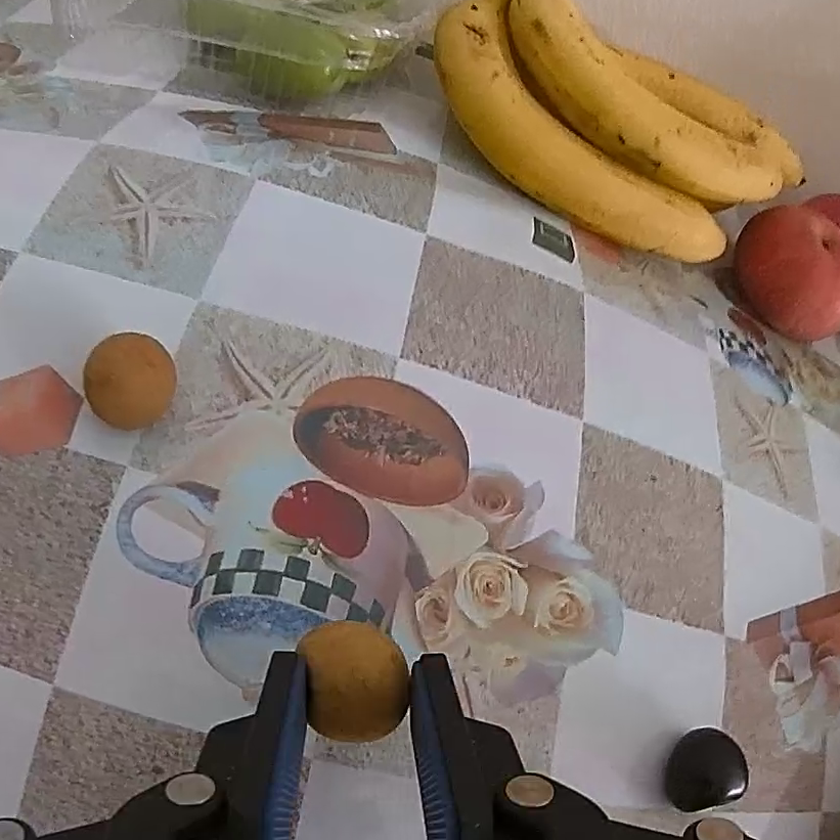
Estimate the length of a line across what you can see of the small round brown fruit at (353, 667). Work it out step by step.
Actual span ≈ 2.5 cm
Edges: (346, 621), (365, 741)
Apparent span = √((365 − 346)² + (741 − 621)²) = 121 px
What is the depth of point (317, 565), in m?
0.163
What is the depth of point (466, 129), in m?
0.236
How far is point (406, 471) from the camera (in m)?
0.180
